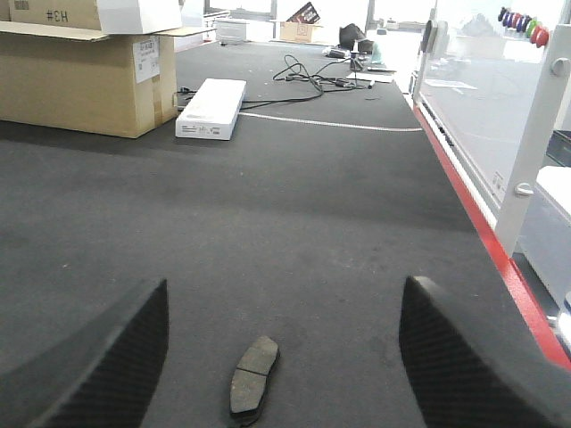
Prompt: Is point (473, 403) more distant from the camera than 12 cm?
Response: No

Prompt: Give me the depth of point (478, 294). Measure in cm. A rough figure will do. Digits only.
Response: 60

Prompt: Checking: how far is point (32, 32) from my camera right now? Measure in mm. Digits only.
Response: 910

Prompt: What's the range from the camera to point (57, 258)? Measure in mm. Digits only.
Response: 612

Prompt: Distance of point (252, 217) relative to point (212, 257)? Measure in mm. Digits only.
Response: 142

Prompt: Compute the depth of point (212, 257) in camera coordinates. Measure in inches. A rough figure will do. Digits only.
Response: 25

